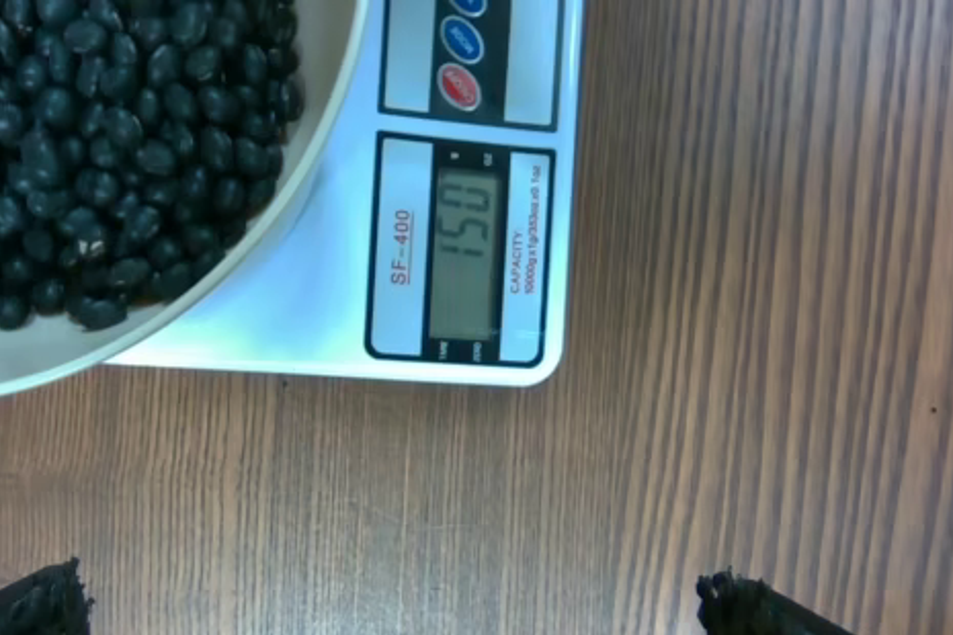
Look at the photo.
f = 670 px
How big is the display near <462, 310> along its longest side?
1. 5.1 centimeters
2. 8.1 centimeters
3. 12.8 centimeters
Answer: 1
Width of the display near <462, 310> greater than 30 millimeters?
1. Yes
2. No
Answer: 2
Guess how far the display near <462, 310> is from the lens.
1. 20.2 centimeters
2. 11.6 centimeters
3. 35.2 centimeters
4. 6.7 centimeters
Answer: 1
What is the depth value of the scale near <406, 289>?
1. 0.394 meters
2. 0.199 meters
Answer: 2
